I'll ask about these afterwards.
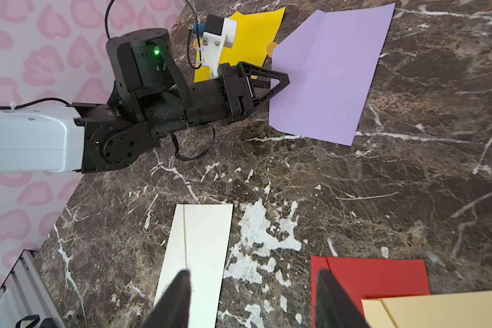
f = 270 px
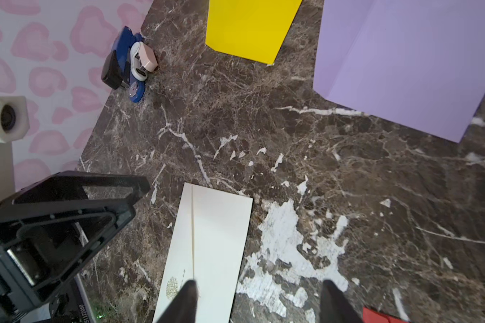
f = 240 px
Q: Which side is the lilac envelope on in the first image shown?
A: Right
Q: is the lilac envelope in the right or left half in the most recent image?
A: Right
